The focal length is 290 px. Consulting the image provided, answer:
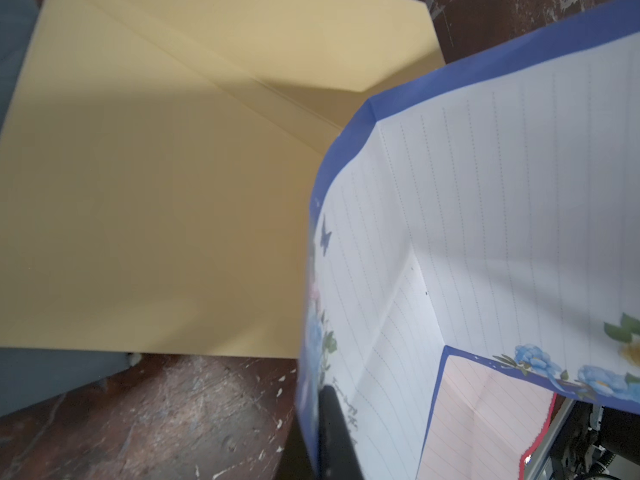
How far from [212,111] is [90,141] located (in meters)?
0.04

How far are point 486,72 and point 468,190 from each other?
43mm

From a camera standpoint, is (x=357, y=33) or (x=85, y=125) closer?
(x=85, y=125)

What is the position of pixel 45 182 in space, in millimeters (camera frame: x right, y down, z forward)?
(-86, -17, 91)

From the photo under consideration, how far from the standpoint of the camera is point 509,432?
0.24m

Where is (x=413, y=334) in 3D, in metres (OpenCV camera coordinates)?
(0.051, 0.048, 0.156)

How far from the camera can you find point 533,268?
126 millimetres

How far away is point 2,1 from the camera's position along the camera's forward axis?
84 millimetres

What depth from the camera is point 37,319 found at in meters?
0.09

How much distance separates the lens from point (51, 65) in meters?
0.09

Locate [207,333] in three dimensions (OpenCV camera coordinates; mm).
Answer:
(-46, 36, 121)

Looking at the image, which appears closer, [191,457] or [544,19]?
[191,457]

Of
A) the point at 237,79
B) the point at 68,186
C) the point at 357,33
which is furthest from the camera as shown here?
the point at 357,33

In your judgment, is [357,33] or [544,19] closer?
[357,33]

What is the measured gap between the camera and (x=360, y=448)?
0.392ft

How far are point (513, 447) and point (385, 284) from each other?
22.5 cm

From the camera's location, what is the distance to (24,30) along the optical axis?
0.09m

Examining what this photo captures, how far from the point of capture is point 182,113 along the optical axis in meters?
0.11

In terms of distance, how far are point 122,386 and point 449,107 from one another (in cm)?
15.9

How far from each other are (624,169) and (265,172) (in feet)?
0.42

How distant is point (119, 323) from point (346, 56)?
0.485 feet

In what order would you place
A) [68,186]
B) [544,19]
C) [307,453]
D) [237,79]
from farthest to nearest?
[544,19], [237,79], [68,186], [307,453]

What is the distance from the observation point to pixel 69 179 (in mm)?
94
